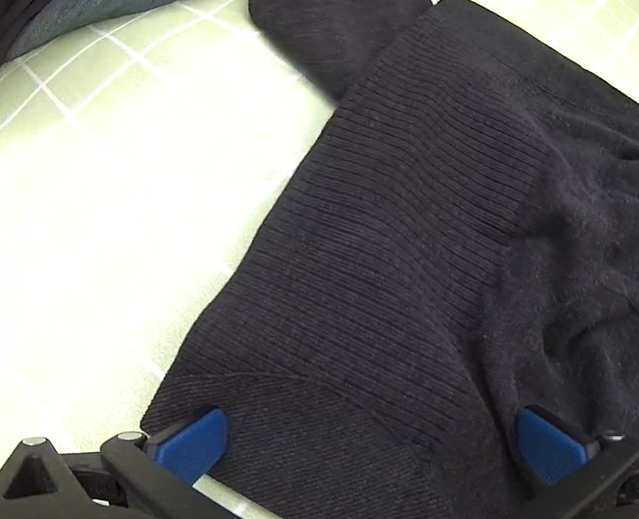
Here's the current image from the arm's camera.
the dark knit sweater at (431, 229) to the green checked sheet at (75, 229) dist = 0.169m
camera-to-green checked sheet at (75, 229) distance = 0.204m
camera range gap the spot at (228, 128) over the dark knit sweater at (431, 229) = 0.034m
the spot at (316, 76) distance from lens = 0.221m
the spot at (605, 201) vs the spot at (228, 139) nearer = The spot at (605, 201)
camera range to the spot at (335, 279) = 0.172m
